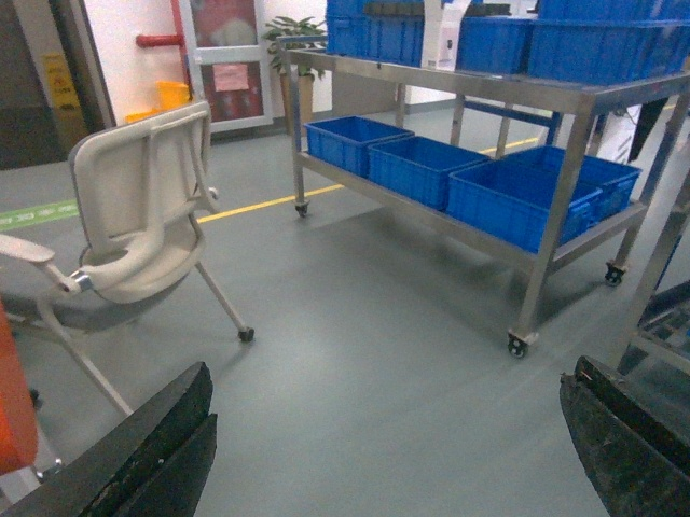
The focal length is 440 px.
distance camera the white chair near (140,205)
Use a full sentence.
=> Judging by eye, the white chair near (140,205) is 0.98 metres from the camera.
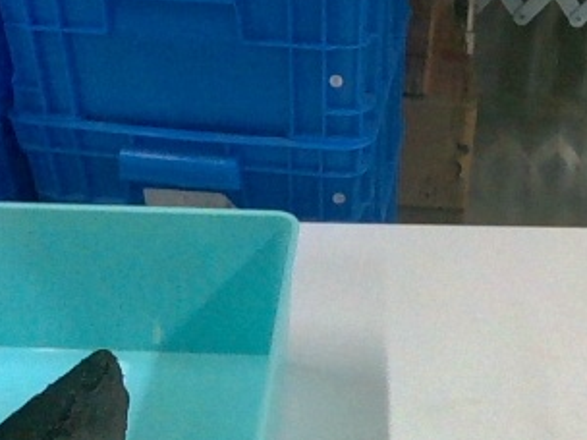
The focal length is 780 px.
distance camera the spot at (35,344)
Use a full sentence.
=> Judging by eye, the spot at (35,344) is 0.49 metres from the camera.
